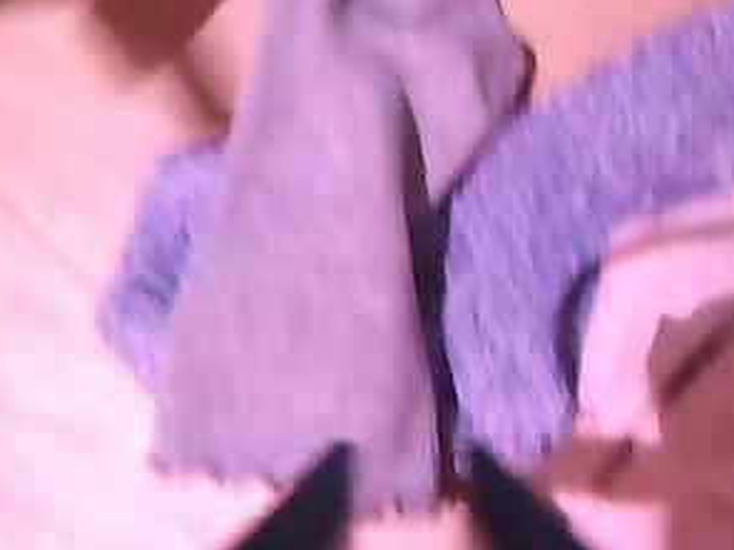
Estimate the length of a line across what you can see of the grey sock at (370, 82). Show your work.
True span ≈ 7.1 cm
Edge pixels: (258, 63), (508, 106)
Span in pixels = √((508 − 258)² + (106 − 63)²) = 254 px
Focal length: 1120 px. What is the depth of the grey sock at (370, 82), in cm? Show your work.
Depth = focal length × true span / span in pixels = 1120 × 7.1 / 254 = 31.3 cm
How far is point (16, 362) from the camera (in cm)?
34.2
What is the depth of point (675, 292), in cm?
25.4
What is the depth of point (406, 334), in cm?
28.2
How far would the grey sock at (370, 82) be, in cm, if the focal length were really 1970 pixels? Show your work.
Depth = focal length × true span / span in pixels = 1970 × 7.1 / 254 = 55.1 cm
